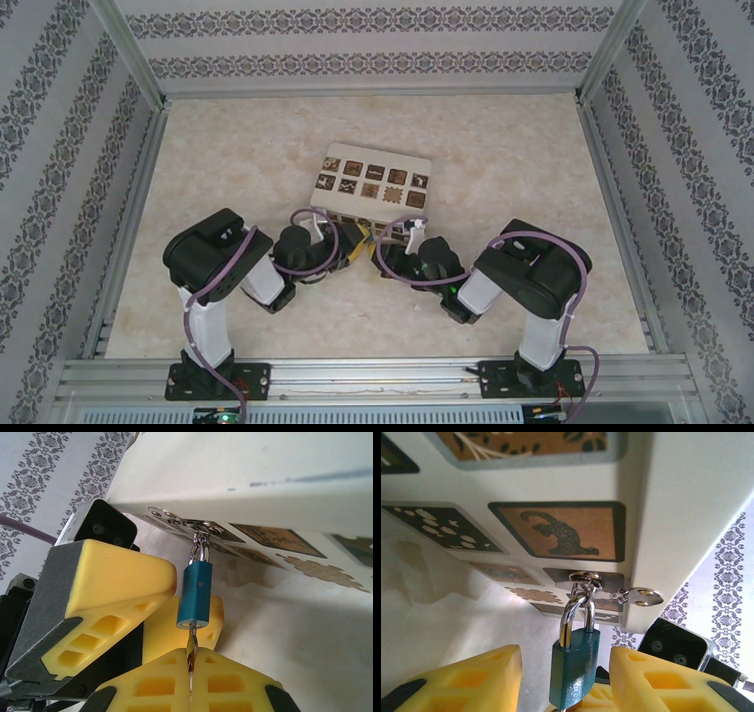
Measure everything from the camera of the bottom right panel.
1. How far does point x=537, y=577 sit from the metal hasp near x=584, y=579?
2.6 centimetres.
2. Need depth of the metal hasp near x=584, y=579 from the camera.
7.9 centimetres.
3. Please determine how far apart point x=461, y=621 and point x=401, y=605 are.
3.0 centimetres.
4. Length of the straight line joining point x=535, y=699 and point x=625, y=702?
14.7 centimetres.
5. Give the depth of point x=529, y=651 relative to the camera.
17.5 centimetres.
